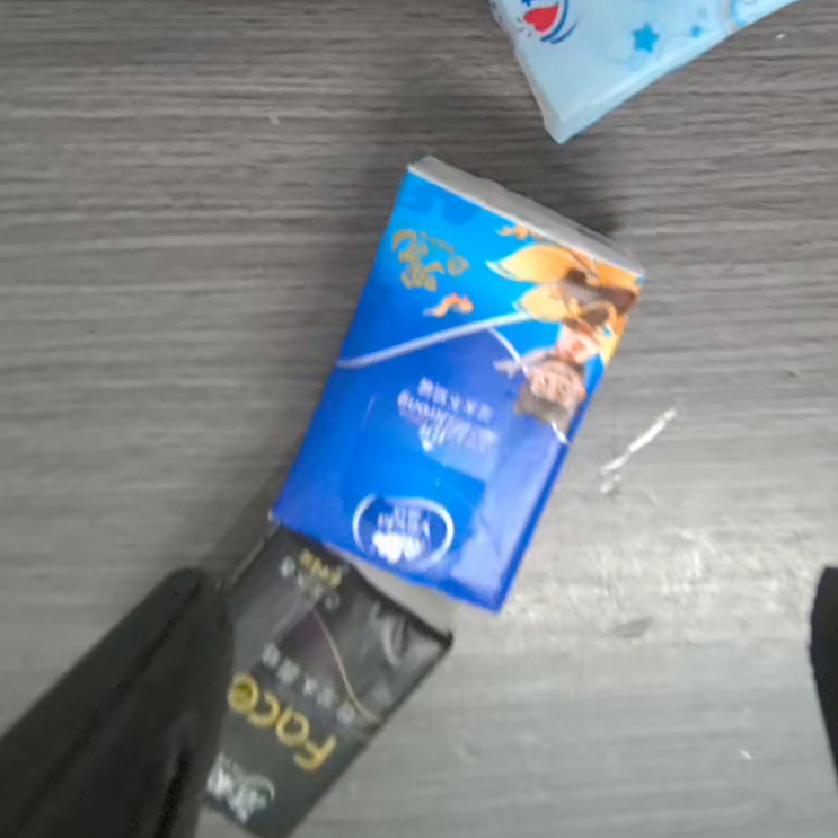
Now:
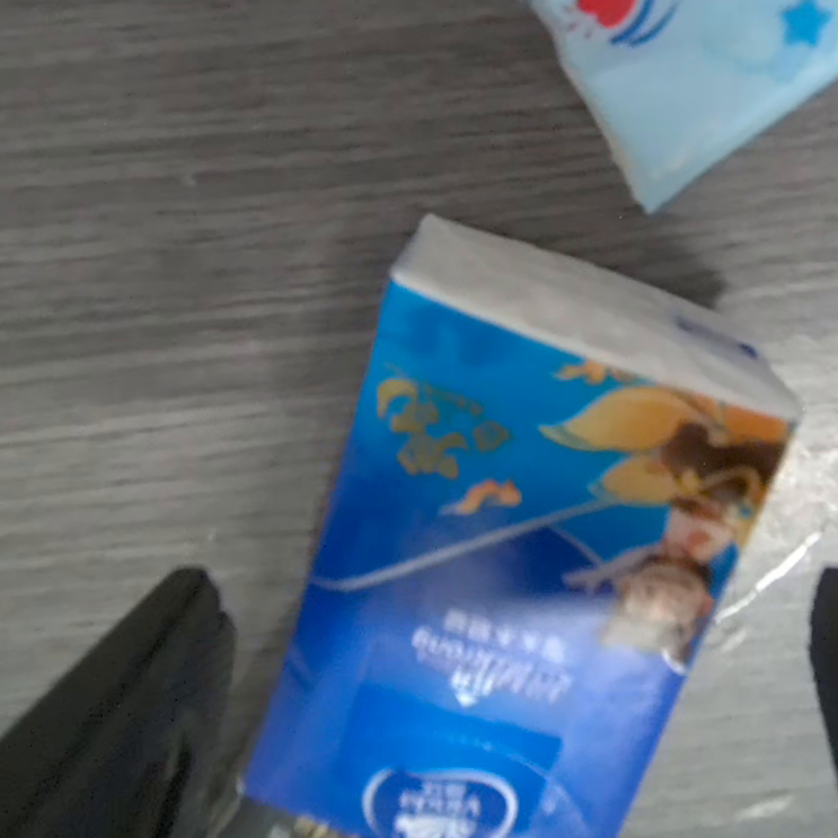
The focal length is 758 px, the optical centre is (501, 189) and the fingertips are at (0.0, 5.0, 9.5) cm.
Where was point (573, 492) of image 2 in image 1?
[504, 307]
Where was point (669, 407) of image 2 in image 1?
[563, 258]
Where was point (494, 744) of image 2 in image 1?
[442, 482]
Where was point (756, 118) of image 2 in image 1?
[620, 91]
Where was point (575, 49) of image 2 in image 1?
[522, 42]
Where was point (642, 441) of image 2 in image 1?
[546, 277]
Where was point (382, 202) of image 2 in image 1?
[398, 147]
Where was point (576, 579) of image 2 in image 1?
[502, 366]
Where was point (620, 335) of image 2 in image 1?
[540, 221]
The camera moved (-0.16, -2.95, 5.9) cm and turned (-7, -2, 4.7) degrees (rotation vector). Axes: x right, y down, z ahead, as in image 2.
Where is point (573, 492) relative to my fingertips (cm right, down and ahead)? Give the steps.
Same point in image 1: (504, 307)
Lens distortion: small
Without the rotation = (504, 307) rotated by (7, 2, -4.7) degrees = (536, 212)
Parallax in y = 212 - 492 = -280 px
Pixels from centre = 212 - 189 = 23 px
Depth = (focal length × move down - pixels from centre × move ahead) / parallax = (758 × (-2.95) - 23 × 5.9) / (-280) = (-2236.1 - 135.7) / (-280) = -2371.8 / (-280) = 8.5 cm
Right of the camera ≈ 0.8 cm
Down from the camera ≈ 3.2 cm
From the fingertips = (right, down, depth) - fingertips = (0.8, 3.2, 8.5) - (0.0, 5.0, 9.5) = (0.8, -1.8, -1.0) cm
If I closed now, would that point be between the fingertips? no
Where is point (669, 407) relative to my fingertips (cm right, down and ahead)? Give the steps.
Same point in image 1: (563, 258)
Lens distortion: small
Without the rotation = (563, 258) rotated by (7, 2, -4.7) degrees = (591, 159)
Parallax in y = 159 - 407 = -248 px
Pixels from centre = 159 - 189 = -30 px
Depth = (focal length × move down - pixels from centre × move ahead) / parallax = (758 × (-2.95) - (-30) × 5.9) / (-248) = (-2236.1 - (-177)) / (-248) = -2059.1 / (-248) = 8.3 cm
Right of the camera ≈ 1.8 cm
Down from the camera ≈ 2.2 cm
From the fingertips = (right, down, depth) - fingertips = (1.8, 2.2, 8.3) - (0.0, 5.0, 9.5) = (1.8, -2.8, -1.2) cm
If I closed now, would that point be between the fingertips? no
